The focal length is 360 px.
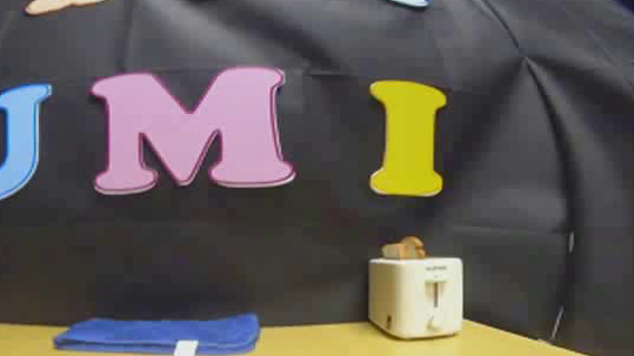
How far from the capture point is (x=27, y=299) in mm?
500

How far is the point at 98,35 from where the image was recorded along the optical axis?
0.582 m

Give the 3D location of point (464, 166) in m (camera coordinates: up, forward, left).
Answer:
(0.059, 0.752, -0.340)

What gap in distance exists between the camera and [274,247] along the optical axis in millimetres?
652

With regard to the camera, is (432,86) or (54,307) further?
(432,86)

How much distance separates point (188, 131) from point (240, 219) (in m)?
0.208

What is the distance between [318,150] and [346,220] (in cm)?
15.9

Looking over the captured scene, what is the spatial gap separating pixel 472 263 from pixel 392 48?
0.556 meters

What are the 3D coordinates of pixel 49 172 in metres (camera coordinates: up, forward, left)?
(0.049, 0.533, 0.482)

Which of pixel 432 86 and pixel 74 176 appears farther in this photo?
pixel 432 86

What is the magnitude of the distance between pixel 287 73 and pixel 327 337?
56.5cm

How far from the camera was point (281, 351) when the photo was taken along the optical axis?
0.480m

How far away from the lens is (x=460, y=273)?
0.553 metres

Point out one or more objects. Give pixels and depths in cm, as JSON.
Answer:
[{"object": "folded blue cloth", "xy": [159, 333], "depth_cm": 50.2}]

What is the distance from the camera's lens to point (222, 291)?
0.621 meters

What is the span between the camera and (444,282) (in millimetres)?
545

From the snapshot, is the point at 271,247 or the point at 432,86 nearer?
the point at 271,247

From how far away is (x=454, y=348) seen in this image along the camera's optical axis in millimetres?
465
